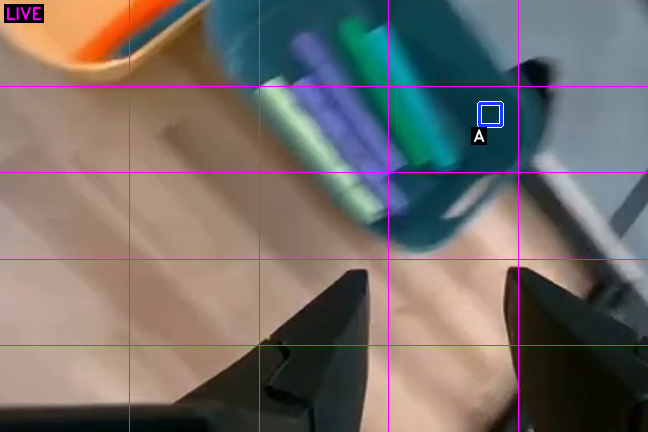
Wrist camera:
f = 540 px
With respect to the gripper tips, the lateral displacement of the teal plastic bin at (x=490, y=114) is 62 millimeters right.
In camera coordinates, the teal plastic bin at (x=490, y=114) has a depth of 393 millimeters.
